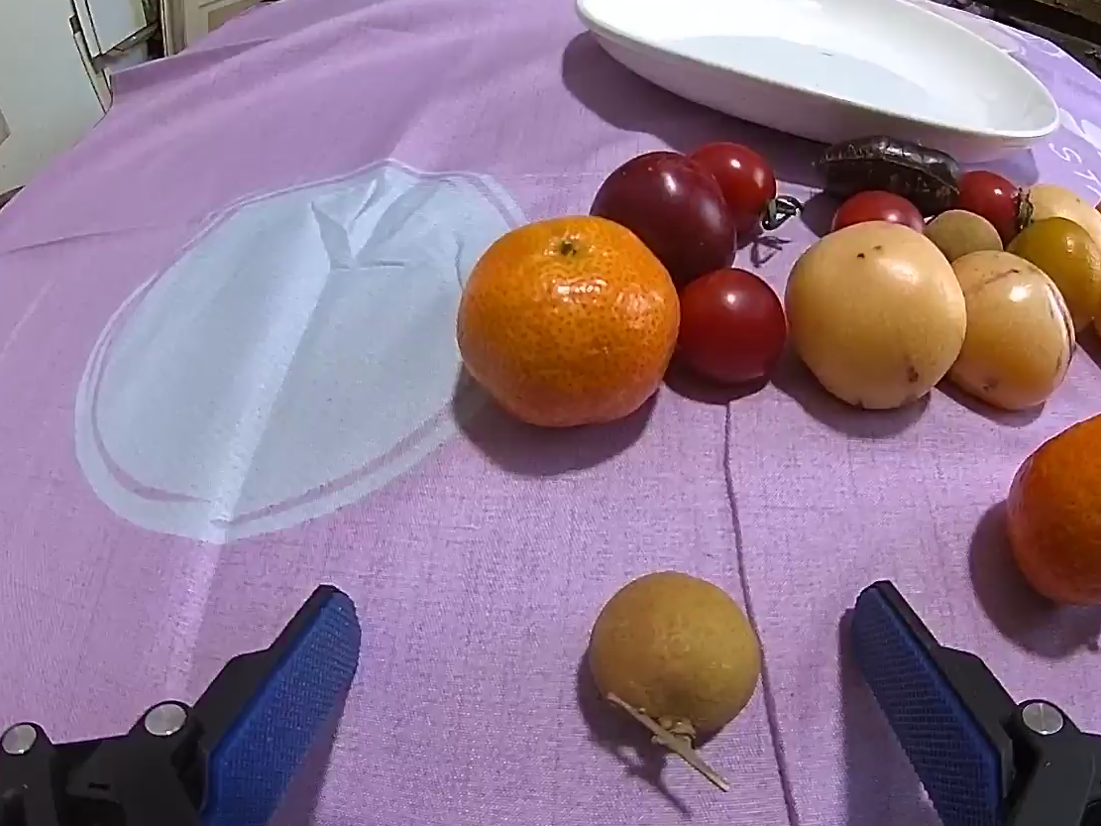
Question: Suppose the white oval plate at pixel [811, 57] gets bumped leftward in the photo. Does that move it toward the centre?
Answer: Yes.

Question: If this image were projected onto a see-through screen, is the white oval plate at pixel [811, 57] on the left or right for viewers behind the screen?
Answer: Left.

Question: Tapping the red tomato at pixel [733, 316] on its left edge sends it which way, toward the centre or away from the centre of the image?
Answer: Away from the centre.

